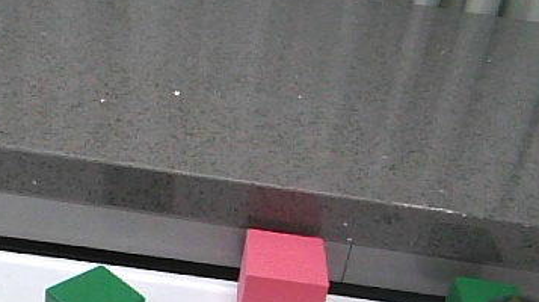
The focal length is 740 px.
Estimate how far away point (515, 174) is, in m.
0.639
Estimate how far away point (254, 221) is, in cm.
58.1
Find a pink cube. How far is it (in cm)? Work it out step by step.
Position in the image: (283, 281)
Edge pixels: (239, 283), (327, 295)
Apparent span = sqrt((327 - 239)^2 + (295 - 283)^2) = 89 px
Real span: about 6.3 cm
Distance from the camera = focal length * real span / apparent span = 740 * 6.3 / 89 = 52.4 cm
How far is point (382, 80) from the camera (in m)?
0.802
